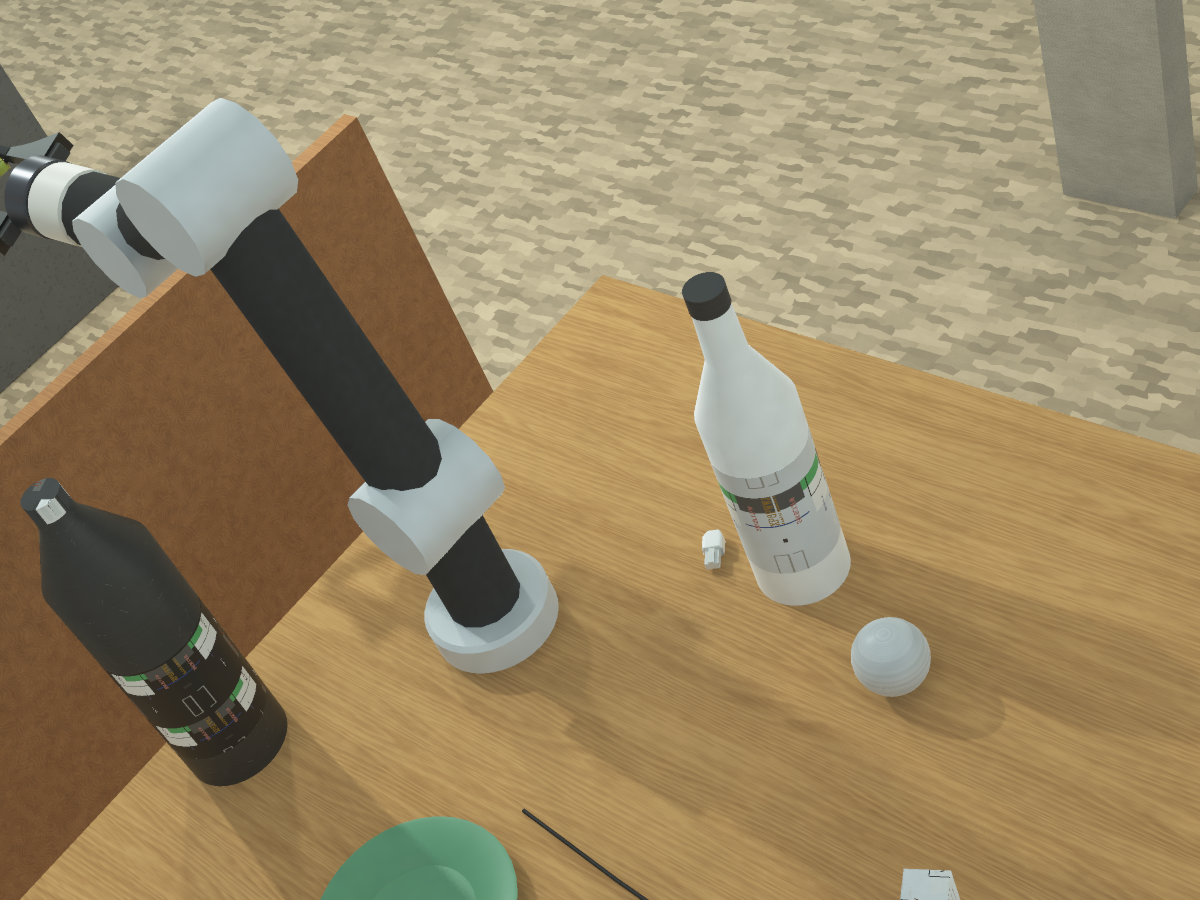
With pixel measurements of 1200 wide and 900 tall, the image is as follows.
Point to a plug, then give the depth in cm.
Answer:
(713,548), 137.2 cm

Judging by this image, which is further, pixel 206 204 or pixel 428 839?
pixel 428 839

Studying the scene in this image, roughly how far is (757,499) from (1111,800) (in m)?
0.316

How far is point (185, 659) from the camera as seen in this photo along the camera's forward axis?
1.280 meters

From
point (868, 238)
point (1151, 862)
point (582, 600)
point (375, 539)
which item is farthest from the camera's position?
point (868, 238)

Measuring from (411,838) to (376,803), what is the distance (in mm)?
60

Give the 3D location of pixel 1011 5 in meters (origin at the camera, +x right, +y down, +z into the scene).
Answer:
(0.705, -0.761, 2.923)

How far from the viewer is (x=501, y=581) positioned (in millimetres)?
1345

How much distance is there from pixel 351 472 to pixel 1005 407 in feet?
2.674

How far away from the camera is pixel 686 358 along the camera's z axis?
155.6 cm

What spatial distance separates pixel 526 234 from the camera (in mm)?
2904

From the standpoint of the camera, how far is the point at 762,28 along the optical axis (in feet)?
10.211

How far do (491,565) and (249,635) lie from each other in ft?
2.109

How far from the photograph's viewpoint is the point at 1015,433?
4.505 ft

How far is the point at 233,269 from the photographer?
1.143m

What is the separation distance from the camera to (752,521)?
4.129ft

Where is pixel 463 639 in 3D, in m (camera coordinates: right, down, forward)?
(-0.108, 0.151, 1.357)

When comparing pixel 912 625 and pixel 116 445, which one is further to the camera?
pixel 116 445
